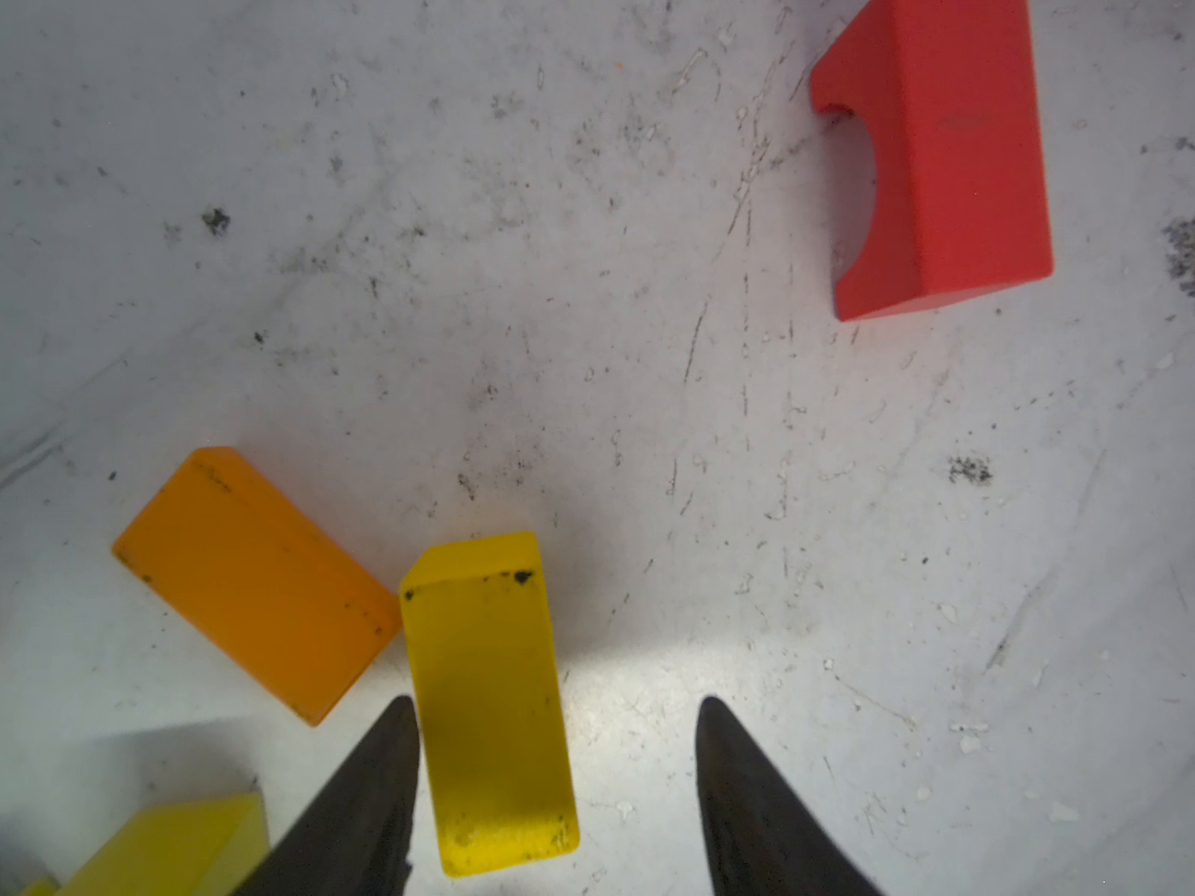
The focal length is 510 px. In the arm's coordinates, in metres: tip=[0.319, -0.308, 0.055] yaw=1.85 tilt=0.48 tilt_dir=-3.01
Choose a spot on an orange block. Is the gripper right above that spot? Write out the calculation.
Orange block: at (255, 581)
Where the gripper would land: (553, 706)
Gap right in the picture ≈ -0.065 m
Gap up in the picture ≈ 0.023 m
Picture right, in the arm's axes = (cos(yaw), sin(yaw)) = (cos(1.85), sin(1.85)) = (-0.276, 0.961)
Picture up, in the arm's axes = (-sin(yaw), cos(yaw)) = (-0.961, -0.276)
Move = gap right × picture right + gap up × picture up = -0.065 × (-0.276, 0.961) + 0.023 × (-0.961, -0.276) = (-0.004, -0.069) m
Target = tip + move = (0.319, -0.308) + (-0.004, -0.069) = (0.315, -0.377) m
Distance to move = √((-0.004)² + (-0.069)²) = 0.069 m
Lined up (within 0.02 m)? 0.069 ≥ 0.02, so no
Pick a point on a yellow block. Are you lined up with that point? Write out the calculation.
Yellow block: at (486, 699)
Where the gripper would land: (553, 706)
Gap right in the picture ≈ -0.014 m
Gap up in the picture ≈ 0.002 m
Picture right, in the arm's axes = (cos(yaw), sin(yaw)) = (cos(1.85), sin(1.85)) = (-0.276, 0.961)
Picture up, in the arm's axes = (-sin(yaw), cos(yaw)) = (-0.961, -0.276)
Move = gap right × picture right + gap up × picture up = -0.014 × (-0.276, 0.961) + 0.002 × (-0.961, -0.276) = (0.002, -0.014) m
Target = tip + move = (0.319, -0.308) + (0.002, -0.014) = (0.321, -0.322) m
Distance to move = √(0.002² + (-0.014)²) = 0.014 m
Lined up (within 0.02 m)? 0.014 < 0.02, so yes
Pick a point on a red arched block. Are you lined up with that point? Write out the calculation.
Red arched block: at (936, 155)
Where the gripper would land: (553, 706)
Gap right in the picture ≈ 0.077 m
Gap up in the picture ≈ 0.104 m
Picture right, in the arm's axes = (cos(yaw), sin(yaw)) = (cos(1.85), sin(1.85)) = (-0.276, 0.961)
Picture up, in the arm's axes = (-sin(yaw), cos(yaw)) = (-0.961, -0.276)
Move = gap right × picture right + gap up × picture up = 0.077 × (-0.276, 0.961) + 0.104 × (-0.961, -0.276) = (-0.121, 0.045) m
Target = tip + move = (0.319, -0.308) + (-0.121, 0.045) = (0.198, -0.263) m
Distance to move = √((-0.121)² + 0.045²) = 0.129 m
Lined up (within 0.02 m)? 0.129 ≥ 0.02, so no
